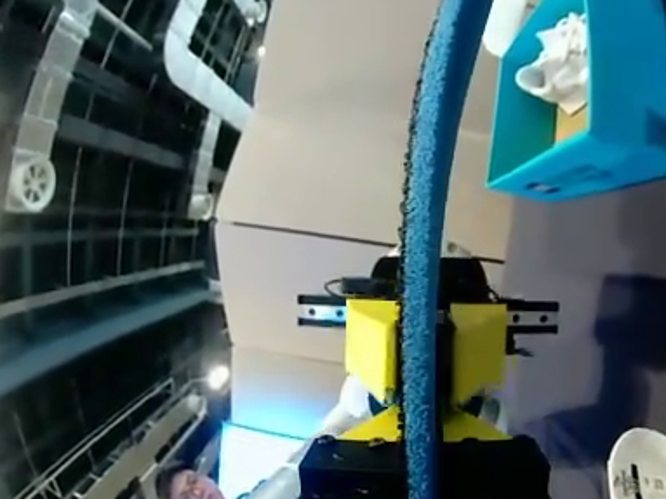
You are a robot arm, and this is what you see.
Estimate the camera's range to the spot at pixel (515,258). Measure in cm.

77.8 centimeters, roughly.

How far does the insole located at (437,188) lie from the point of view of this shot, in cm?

I'd estimate 6.3 centimeters.

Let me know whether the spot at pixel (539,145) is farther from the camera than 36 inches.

no

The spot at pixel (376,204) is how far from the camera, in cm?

168.9 centimeters or so.

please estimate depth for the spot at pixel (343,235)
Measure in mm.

That's 1679 millimeters.

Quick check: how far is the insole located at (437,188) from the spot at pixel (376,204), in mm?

It comes to 1648 millimeters.

